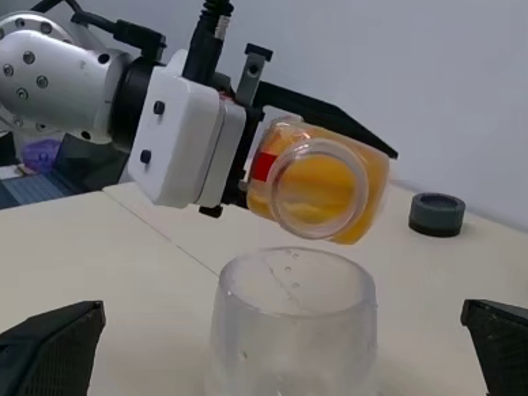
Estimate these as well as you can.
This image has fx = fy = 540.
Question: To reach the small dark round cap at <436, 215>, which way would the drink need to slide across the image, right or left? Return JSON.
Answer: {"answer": "right"}

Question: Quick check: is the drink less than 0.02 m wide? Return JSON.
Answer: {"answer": false}

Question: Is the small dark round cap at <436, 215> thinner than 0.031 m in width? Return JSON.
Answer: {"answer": false}

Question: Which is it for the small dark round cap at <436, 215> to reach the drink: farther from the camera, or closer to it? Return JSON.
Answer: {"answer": "closer"}

